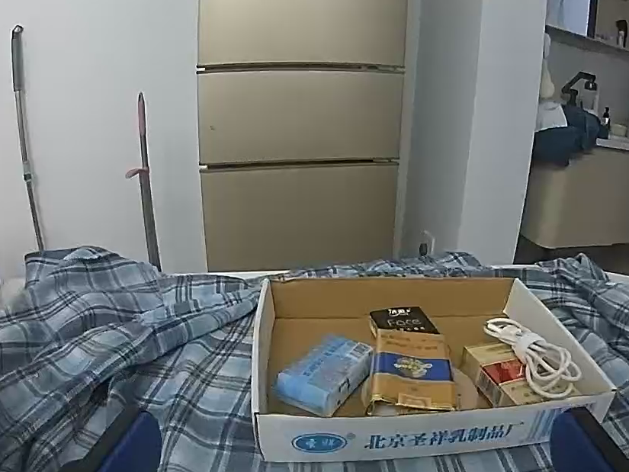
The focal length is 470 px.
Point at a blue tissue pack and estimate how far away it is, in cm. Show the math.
Pixel: (322, 376)
Opposite edges: (306, 354), (348, 397)
Size in pixels = sqrt((348 - 306)^2 + (397 - 354)^2) = 60 px
Real size: about 4.2 cm
Distance = focal length * real size / size in pixels = 470 * 4.2 / 60 = 32.9 cm
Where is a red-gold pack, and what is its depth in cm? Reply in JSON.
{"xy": [499, 382], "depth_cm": 31.7}
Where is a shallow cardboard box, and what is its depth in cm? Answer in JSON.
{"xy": [537, 316], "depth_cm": 39.7}
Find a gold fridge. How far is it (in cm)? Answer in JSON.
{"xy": [305, 27], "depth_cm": 102.2}
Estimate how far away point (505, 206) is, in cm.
147.9
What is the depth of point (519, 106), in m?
1.341
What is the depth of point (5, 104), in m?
1.250
